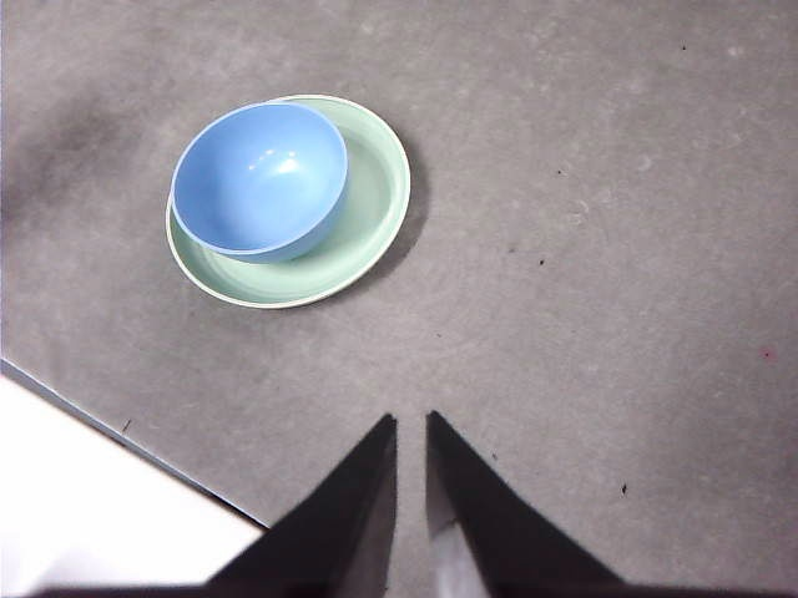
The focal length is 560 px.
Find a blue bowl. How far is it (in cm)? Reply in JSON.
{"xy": [258, 181], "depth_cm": 47.2}
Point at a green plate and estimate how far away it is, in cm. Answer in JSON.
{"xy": [378, 183], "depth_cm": 45.7}
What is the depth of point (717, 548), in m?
0.335
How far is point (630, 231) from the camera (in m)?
0.423
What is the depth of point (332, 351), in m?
0.415
